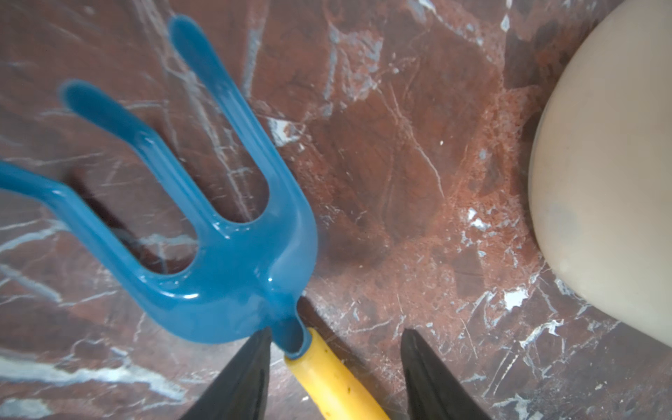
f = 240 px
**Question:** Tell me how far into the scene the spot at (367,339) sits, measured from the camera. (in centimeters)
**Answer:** I'd estimate 12.6 centimeters.

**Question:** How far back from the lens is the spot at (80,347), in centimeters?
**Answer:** Close to 8.9 centimeters.

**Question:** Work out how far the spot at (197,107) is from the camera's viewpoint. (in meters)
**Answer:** 0.086 meters from the camera.

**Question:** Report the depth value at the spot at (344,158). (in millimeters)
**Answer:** Around 104 millimeters.

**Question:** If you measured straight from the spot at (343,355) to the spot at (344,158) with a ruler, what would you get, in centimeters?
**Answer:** approx 9.5 centimeters

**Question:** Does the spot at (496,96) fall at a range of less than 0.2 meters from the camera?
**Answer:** yep

